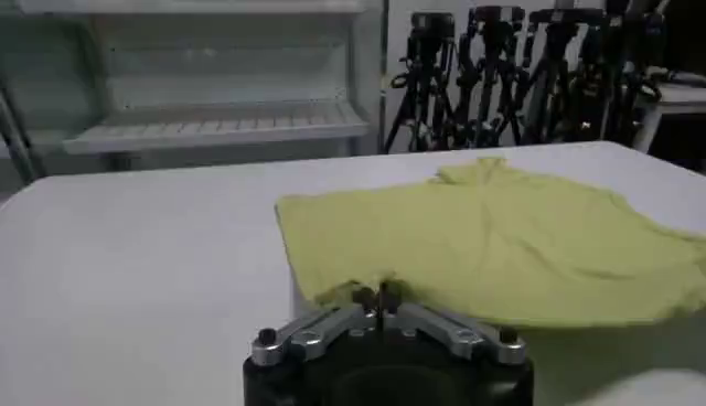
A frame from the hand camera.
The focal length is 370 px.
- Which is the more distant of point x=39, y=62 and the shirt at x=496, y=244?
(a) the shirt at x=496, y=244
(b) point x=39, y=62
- (b) point x=39, y=62
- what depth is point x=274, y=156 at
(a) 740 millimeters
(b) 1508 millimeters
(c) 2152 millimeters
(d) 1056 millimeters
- (b) 1508 millimeters
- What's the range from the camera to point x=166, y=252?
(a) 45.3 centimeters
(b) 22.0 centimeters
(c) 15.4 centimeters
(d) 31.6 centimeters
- (a) 45.3 centimeters
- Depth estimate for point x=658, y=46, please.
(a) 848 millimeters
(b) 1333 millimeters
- (b) 1333 millimeters
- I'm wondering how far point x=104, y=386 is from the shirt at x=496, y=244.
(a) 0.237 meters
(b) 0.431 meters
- (b) 0.431 meters
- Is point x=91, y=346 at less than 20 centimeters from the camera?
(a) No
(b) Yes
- (a) No
